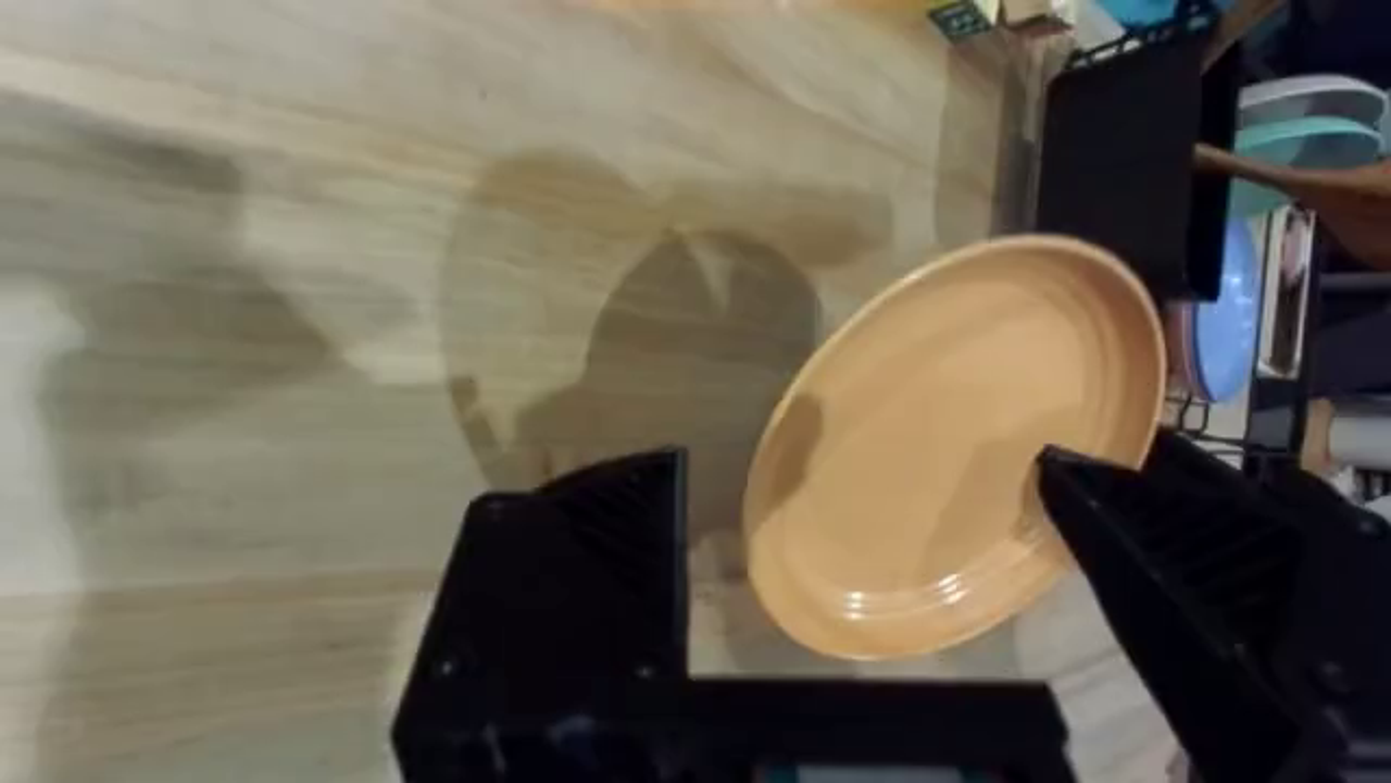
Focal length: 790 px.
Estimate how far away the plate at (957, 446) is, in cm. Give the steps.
Real size ≈ 17.0 cm
Edges: (806, 645), (1094, 245)
Apparent size = √((1094 − 806)² + (645 − 245)²) = 493 px
Distance = focal length × real size / apparent size = 790 × 17.0 / 493 = 27.2 cm
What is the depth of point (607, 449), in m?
0.350
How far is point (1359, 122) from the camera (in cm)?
52.8
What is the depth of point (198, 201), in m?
0.244
